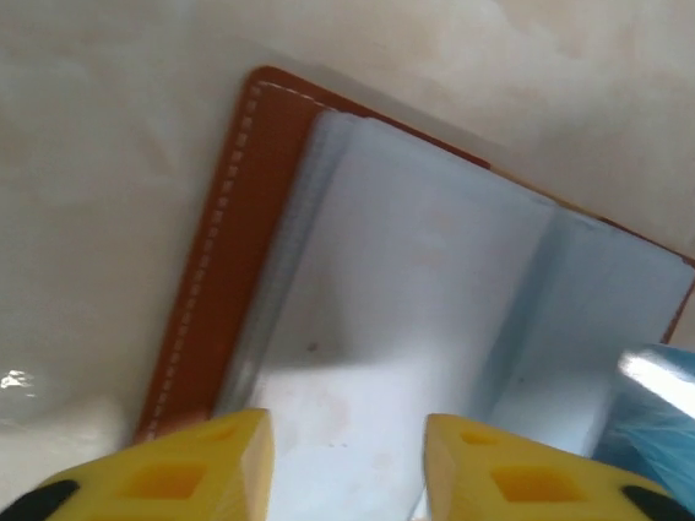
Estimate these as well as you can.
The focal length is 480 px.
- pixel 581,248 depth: 0.125 m
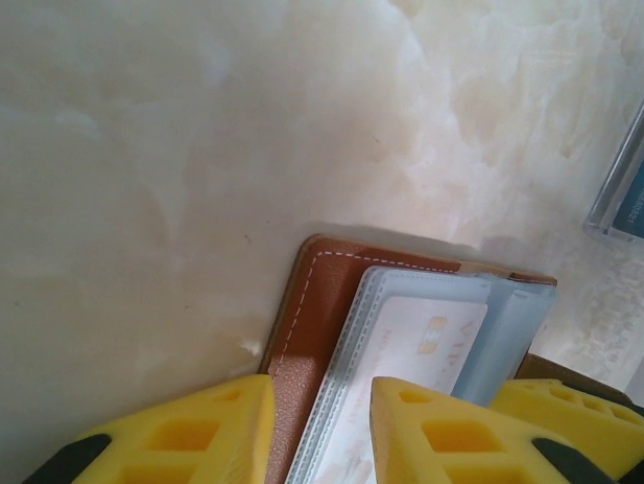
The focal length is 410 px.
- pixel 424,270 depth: 0.112 m
